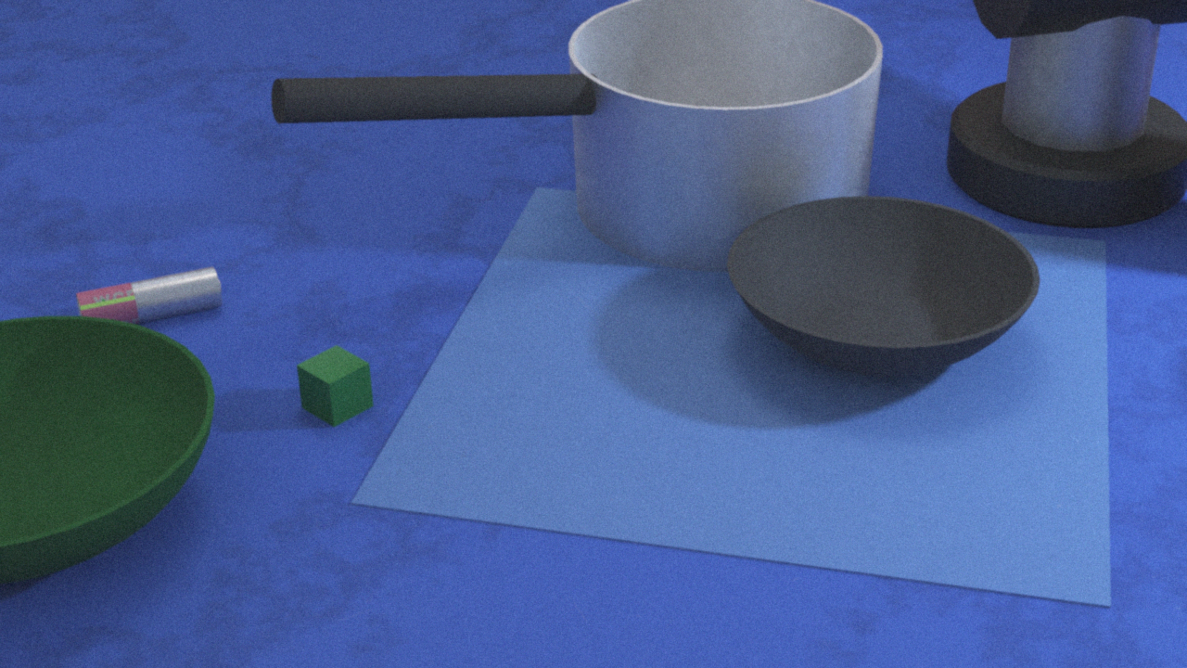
- How far away does the bowl at (882,282) sit from the point where this was shot?
- 91.3 cm
- Would you say the pot at (662,151) sits under 200 cm away from the camera? (yes/no)
- Yes
- What distance is the battery at (154,297) from the camera at?
- 89.4 cm
